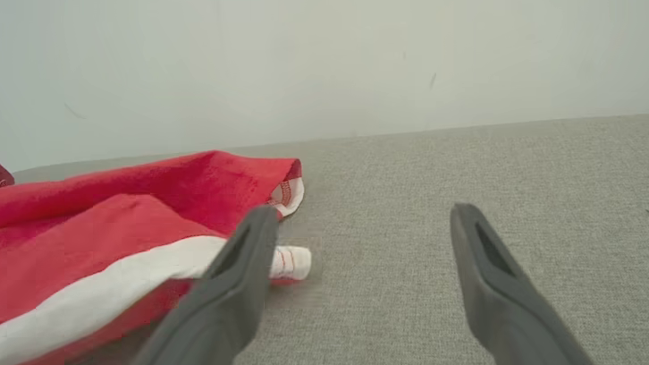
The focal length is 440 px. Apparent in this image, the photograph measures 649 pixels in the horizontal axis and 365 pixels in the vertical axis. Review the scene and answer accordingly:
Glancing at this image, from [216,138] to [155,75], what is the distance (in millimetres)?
118

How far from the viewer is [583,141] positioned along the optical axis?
313 millimetres

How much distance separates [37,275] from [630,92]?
0.56 meters

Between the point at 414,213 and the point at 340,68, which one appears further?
the point at 340,68

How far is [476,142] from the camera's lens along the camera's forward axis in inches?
13.94

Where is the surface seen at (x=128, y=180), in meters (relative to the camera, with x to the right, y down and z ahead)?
(-0.123, -0.002, 0.293)

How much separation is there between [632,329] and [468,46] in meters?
0.39

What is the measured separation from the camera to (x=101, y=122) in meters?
0.70

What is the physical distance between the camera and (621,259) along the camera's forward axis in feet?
0.67

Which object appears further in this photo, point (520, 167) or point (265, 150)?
point (265, 150)

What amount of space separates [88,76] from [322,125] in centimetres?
35.1

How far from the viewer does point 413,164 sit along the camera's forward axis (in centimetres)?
33.6

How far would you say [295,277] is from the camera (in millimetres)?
235

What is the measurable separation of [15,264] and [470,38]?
1.491ft

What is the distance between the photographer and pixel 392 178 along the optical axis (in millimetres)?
323

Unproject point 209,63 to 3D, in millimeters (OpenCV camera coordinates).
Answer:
(-151, -157, 599)

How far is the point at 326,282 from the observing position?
0.24m

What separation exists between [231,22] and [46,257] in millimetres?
398

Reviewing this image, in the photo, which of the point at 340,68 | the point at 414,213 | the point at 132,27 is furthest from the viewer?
the point at 132,27

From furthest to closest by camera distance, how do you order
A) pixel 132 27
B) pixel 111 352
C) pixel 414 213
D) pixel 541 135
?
pixel 132 27
pixel 541 135
pixel 414 213
pixel 111 352

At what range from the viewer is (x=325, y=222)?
290mm

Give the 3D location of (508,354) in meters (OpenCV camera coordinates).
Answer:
(0.030, 0.028, 0.069)
